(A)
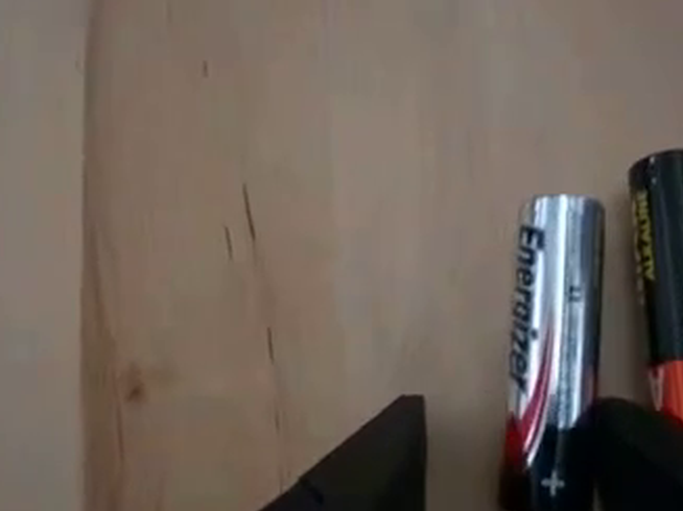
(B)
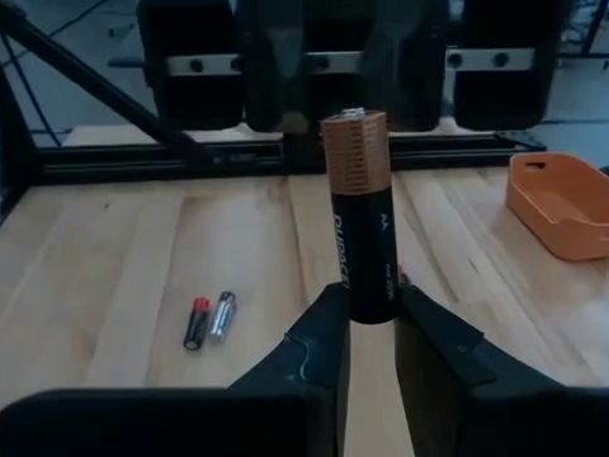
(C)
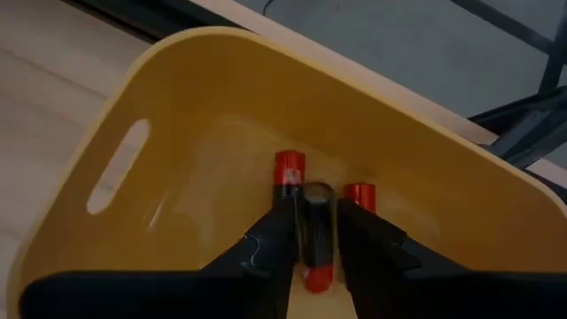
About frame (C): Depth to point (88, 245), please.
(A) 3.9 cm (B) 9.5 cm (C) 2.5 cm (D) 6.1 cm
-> B
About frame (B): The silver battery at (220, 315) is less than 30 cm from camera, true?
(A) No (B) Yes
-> A
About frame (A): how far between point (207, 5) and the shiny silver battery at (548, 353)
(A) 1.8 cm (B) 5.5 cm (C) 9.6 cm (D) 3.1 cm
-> C
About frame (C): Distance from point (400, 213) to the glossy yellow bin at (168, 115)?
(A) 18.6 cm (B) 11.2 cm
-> B
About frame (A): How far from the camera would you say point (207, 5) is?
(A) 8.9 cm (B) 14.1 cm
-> B
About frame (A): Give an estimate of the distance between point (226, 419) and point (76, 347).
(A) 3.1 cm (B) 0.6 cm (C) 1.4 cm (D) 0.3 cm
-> A
